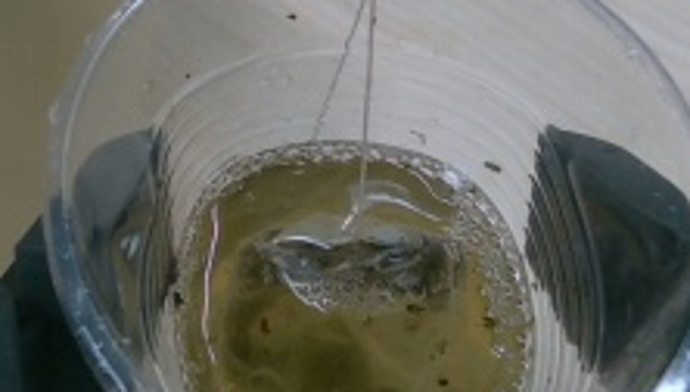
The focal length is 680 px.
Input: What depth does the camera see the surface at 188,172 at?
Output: 12.4 centimeters
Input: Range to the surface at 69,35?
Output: 12.9 centimeters
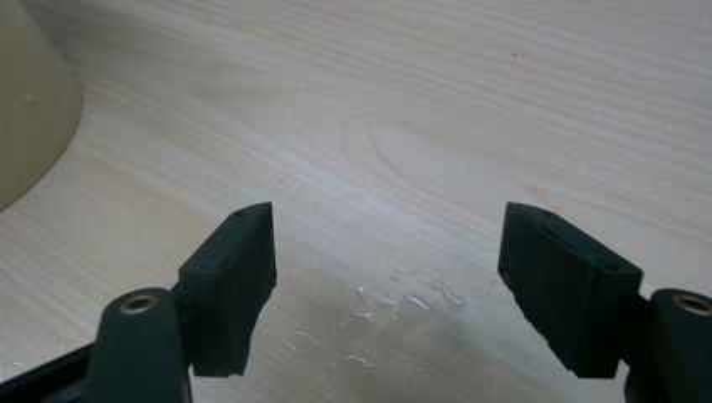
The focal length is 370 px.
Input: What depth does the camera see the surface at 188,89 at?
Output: 17.8 centimeters
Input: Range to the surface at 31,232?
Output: 13.6 centimeters
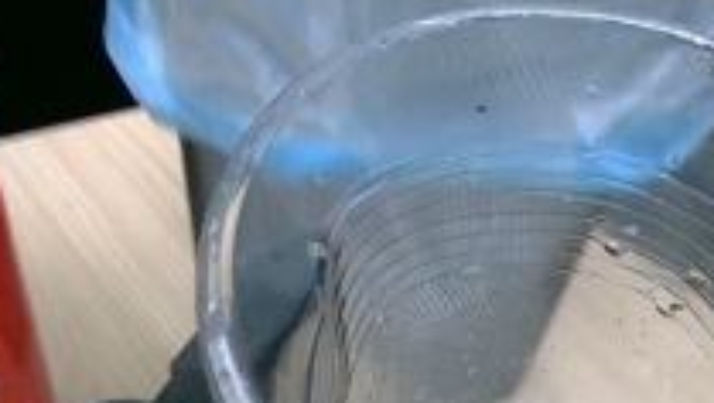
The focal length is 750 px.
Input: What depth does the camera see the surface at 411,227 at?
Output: 13.0 centimeters
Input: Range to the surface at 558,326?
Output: 15.5 centimeters
